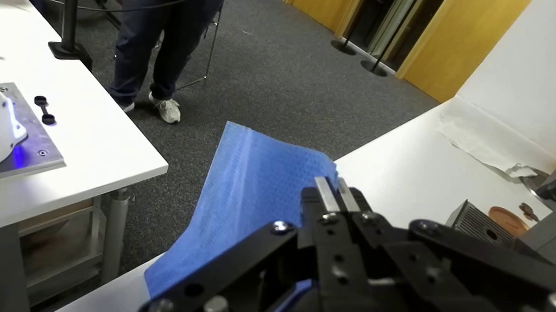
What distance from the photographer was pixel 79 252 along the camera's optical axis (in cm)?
95.0

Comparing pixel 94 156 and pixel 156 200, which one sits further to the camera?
pixel 156 200

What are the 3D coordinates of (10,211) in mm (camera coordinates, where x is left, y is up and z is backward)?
(409, -85, -510)

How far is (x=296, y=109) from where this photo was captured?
8.901 ft

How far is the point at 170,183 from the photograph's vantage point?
167.1cm

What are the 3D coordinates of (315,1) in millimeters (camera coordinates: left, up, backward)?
(-500, 2095, -4707)

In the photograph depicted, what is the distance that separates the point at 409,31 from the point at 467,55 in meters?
0.725

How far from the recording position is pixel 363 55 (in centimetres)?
441.4

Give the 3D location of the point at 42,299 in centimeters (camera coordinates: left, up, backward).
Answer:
(68.1, -41.6, -96.2)

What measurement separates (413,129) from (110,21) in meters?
2.612

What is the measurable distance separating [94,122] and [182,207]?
928 millimetres

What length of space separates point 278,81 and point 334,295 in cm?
298.7

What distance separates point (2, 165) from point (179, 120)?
60.82 inches

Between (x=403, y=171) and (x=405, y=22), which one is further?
(x=405, y=22)

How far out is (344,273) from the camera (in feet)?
0.296

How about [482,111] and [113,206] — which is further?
[482,111]

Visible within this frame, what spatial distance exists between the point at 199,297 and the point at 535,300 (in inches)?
3.42

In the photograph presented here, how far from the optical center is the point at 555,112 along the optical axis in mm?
1126

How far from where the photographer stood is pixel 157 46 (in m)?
2.334

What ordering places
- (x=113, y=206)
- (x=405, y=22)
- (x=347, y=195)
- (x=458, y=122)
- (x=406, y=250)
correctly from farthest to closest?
(x=405, y=22), (x=458, y=122), (x=113, y=206), (x=347, y=195), (x=406, y=250)

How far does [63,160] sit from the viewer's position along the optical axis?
0.605 metres

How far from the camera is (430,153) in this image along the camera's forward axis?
855 mm

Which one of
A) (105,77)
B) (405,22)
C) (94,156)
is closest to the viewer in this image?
(94,156)
